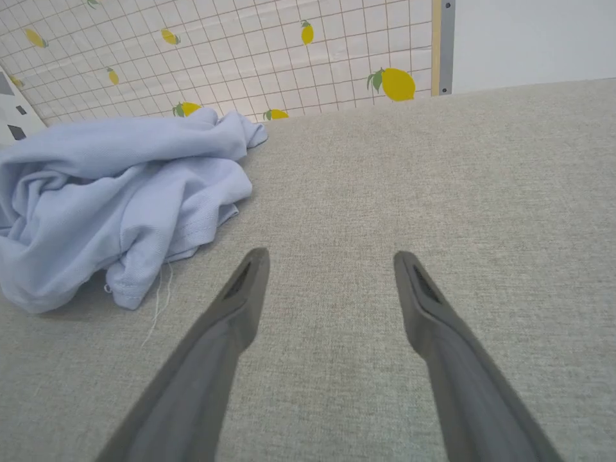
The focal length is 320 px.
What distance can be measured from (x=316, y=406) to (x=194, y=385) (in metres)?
0.091

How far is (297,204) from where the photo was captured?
0.239 meters

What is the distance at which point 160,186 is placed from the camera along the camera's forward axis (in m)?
0.218

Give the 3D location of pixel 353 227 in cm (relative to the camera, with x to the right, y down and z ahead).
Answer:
(3.0, -0.2, 20.9)

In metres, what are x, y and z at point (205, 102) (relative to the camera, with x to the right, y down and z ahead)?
(-0.295, -0.372, 0.923)

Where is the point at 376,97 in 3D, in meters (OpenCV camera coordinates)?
(0.181, -0.350, 0.819)

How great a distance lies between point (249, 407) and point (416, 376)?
0.076 metres

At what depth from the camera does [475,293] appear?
159mm

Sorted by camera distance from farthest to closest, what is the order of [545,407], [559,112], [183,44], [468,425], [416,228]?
[183,44], [559,112], [416,228], [545,407], [468,425]

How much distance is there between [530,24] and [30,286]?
44.62 inches

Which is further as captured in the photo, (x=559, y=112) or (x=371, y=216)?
(x=559, y=112)

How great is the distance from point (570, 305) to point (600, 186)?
102mm

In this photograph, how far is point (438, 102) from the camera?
0.331m

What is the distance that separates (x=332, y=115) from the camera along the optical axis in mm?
362

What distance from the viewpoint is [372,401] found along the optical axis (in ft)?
0.435

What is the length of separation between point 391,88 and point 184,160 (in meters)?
0.712

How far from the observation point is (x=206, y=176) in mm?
243

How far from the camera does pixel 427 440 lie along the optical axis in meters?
0.117

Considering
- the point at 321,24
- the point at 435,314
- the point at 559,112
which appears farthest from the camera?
the point at 321,24

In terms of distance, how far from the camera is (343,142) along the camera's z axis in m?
0.299

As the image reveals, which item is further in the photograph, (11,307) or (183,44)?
(183,44)

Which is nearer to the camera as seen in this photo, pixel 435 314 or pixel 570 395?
pixel 435 314

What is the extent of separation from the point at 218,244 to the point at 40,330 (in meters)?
0.127
